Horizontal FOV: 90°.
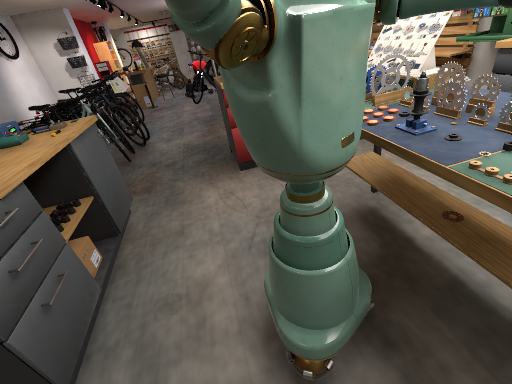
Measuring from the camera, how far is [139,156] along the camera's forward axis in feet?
12.380

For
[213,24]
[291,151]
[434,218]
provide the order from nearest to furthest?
[213,24], [291,151], [434,218]

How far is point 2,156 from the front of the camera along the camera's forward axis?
1.358 m

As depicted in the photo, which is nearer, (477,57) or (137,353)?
(137,353)

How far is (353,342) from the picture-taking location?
44.76 inches

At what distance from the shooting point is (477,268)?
4.388 feet

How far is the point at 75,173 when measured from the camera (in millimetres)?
1661

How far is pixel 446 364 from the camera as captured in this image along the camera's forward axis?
1011 mm

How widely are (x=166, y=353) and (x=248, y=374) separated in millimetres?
421

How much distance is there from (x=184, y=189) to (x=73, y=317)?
1574mm

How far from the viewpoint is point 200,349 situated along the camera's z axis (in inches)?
48.25

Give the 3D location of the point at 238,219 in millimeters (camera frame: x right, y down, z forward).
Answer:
(-139, 219, 2051)

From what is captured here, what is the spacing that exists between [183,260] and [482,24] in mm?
3367

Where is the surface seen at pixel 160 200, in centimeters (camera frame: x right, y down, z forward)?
(-94.0, 8.4, 253.5)

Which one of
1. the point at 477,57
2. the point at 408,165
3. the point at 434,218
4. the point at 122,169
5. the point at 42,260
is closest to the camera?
the point at 42,260

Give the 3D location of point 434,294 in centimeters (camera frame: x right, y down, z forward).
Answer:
(87.2, 50.1, 125.9)

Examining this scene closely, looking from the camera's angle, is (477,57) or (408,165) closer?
(408,165)

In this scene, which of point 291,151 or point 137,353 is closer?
point 291,151

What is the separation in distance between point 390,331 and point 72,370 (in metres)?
1.396

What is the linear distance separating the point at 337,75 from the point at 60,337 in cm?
143.1

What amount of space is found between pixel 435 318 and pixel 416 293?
13.4 cm

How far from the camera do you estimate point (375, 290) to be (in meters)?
1.330

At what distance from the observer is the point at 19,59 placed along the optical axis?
5.174m
